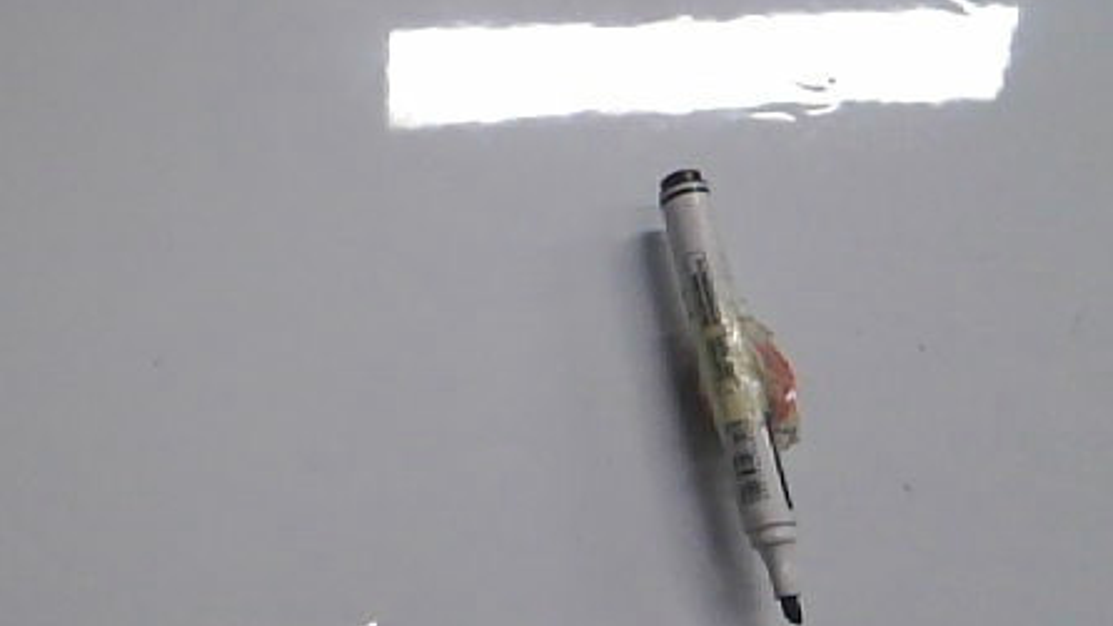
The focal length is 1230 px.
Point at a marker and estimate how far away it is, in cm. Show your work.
Location: (727, 355)
Opposite edges: (681, 170), (792, 623)
Span in the image = √((792 - 681)² + (623 - 170)²) = 466 px
Real span ≈ 13.7 cm
Depth = focal length · real span / span in the image = 1230 · 13.7 / 466 = 36.2 cm
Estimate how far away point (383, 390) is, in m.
0.369
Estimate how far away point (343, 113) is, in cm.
40.1
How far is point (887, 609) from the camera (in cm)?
35.6
